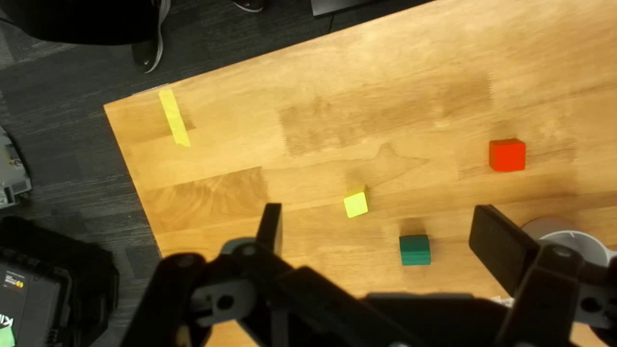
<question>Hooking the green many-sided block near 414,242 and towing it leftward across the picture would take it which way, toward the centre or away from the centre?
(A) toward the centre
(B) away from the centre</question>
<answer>(A)</answer>
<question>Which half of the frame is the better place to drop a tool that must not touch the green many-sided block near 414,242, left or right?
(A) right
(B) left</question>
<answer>(B)</answer>
